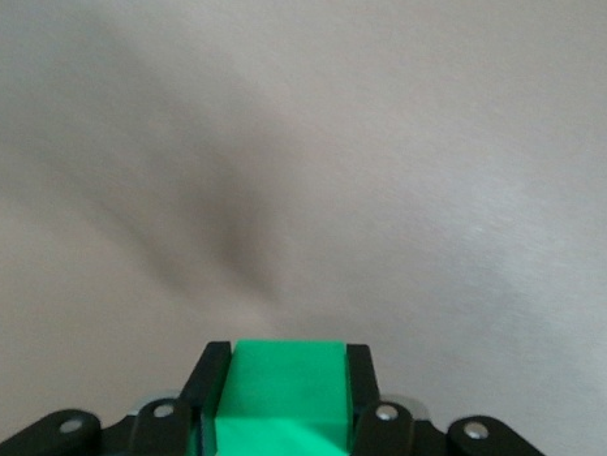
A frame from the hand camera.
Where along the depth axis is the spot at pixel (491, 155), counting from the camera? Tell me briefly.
I'd estimate 20.5 centimetres.
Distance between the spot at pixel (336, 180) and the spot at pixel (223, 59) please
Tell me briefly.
They're about 6.6 centimetres apart.
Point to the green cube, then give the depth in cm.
(287, 400), 13.2 centimetres
